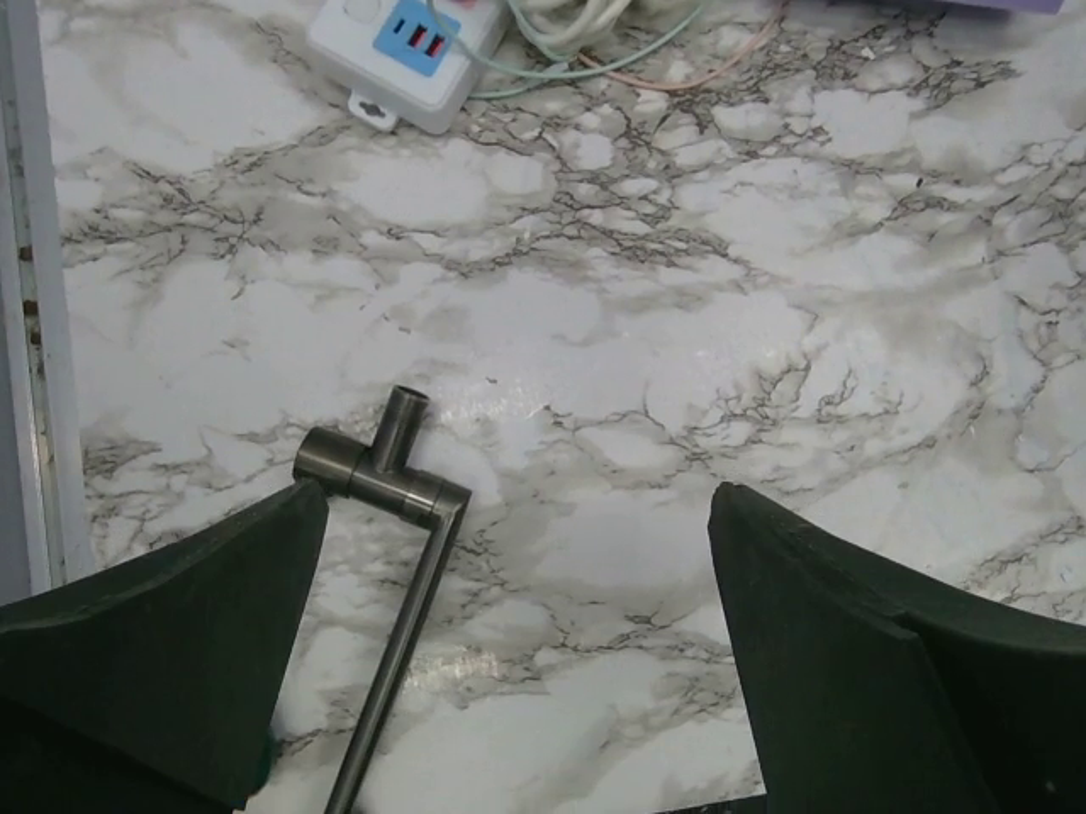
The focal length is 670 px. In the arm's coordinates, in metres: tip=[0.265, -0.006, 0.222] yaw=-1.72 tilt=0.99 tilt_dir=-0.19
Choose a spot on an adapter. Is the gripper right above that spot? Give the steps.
Adapter: at (386, 50)
Going straight down, the gripper lands at: (516, 494)
Gap right in the picture ≈ -0.066 m
Gap up in the picture ≈ 0.225 m
Picture right, in the arm's axes = (cos(yaw), sin(yaw)) = (cos(-1.72), sin(-1.72)) = (-0.149, -0.989)
Picture up, in the arm's axes = (-sin(yaw), cos(yaw)) = (0.989, -0.149)
Move = gap right × picture right + gap up × picture up = -0.066 × (-0.149, -0.989) + 0.225 × (0.989, -0.149) = (0.232, 0.032) m
Goal = tip + move = (0.265, -0.006) + (0.232, 0.032) = (0.497, 0.026) m
Length of the move = √(0.232² + 0.032²) = 0.234 m
Lined up (within 0.02 m)? 0.234 ≥ 0.02, so no
